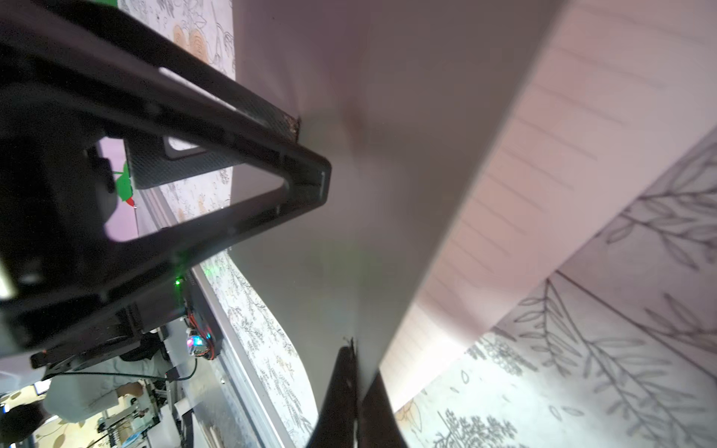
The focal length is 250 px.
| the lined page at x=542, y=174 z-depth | 69 millimetres |
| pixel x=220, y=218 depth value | 68 millimetres |
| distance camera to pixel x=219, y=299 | 293 millimetres |
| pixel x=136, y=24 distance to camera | 85 millimetres |
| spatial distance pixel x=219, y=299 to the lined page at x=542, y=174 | 323 millimetres |
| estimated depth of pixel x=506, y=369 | 91 millimetres |
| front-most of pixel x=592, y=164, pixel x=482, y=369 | Pixel x=592, y=164 |
